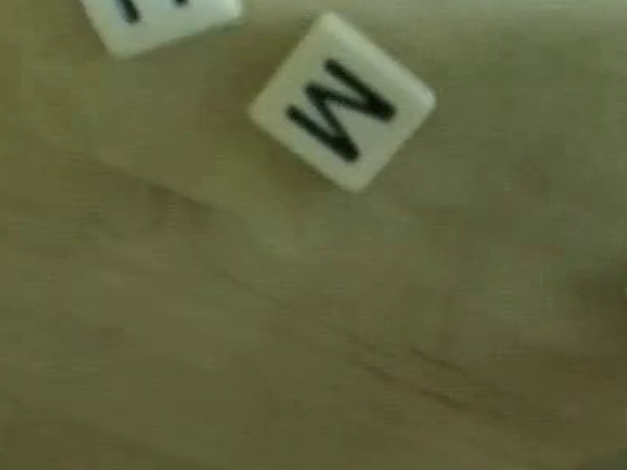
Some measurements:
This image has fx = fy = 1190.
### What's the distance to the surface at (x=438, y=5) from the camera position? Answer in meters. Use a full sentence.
The distance between the camera and the surface at (x=438, y=5) comes out to 0.158 metres.

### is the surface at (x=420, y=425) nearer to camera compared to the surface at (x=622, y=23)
No.

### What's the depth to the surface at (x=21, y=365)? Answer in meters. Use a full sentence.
The camera is separated from the surface at (x=21, y=365) by 0.199 metres.

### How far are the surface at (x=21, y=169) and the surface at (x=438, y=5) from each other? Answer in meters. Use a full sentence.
The real-world distance between the surface at (x=21, y=169) and the surface at (x=438, y=5) is approximately 0.065 metres.

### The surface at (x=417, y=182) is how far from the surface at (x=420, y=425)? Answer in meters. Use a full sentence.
The Euclidean distance from the surface at (x=420, y=425) to the surface at (x=417, y=182) measures 0.043 metres.

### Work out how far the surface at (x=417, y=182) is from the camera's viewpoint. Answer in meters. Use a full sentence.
The surface at (x=417, y=182) lies at roughly 0.170 metres from the camera.

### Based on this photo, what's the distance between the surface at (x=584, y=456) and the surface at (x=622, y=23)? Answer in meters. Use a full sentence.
A string stretched from the surface at (x=584, y=456) to the surface at (x=622, y=23) would measure 0.072 metres.

